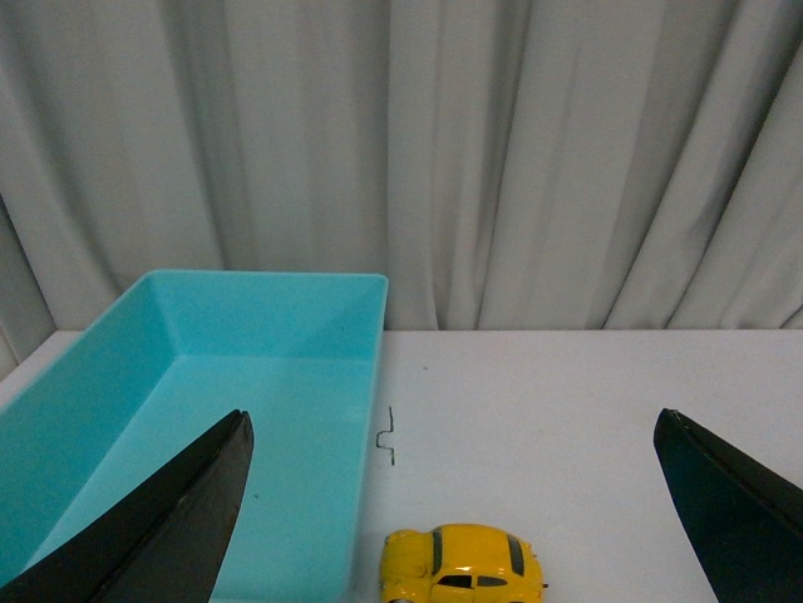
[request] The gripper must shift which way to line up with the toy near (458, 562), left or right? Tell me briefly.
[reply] Looks like right.
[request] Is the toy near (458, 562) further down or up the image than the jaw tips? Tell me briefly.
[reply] The toy near (458, 562) is further down in the image.
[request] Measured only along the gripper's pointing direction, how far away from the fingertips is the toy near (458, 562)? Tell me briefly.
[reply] Roughly 10.9 cm ahead of the tips.
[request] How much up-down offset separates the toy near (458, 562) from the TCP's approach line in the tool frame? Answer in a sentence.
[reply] Go 21.7 cm down.
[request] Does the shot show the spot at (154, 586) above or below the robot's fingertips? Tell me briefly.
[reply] The spot at (154, 586) appears below the robot's fingertips in the shot.
